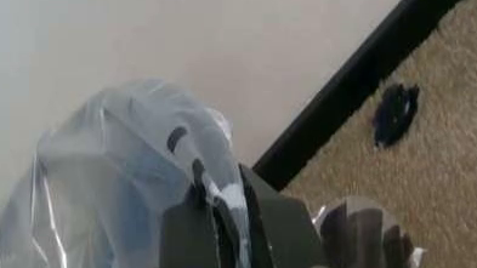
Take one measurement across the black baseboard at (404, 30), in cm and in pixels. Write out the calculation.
Physical span ≈ 4.2 cm
Endpoints: (389, 16), (418, 44)
Apparent span = √((418 − 389)² + (44 − 16)²) = 40 px
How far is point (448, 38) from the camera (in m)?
0.41
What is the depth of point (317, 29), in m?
0.42
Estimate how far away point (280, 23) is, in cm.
40.7
